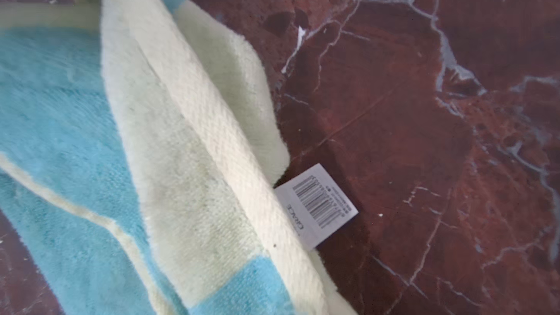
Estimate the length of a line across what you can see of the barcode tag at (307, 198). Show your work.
Actual size ≈ 3.2 cm
Edge pixels: (292, 178), (333, 232)
Size in the image = √((333 − 292)² + (232 − 178)²) = 68 px
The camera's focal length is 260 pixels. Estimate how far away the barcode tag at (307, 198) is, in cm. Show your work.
Distance from the camera = focal length × actual size ÷ size in the image = 260 × 3.2 ÷ 68 = 12.2 cm
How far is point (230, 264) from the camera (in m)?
0.100
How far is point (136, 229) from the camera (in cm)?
11.5
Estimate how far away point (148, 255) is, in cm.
11.4
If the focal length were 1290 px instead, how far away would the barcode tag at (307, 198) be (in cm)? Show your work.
Distance from the camera = focal length × actual size ÷ size in the image = 1290 × 3.2 ÷ 68 = 60.7 cm
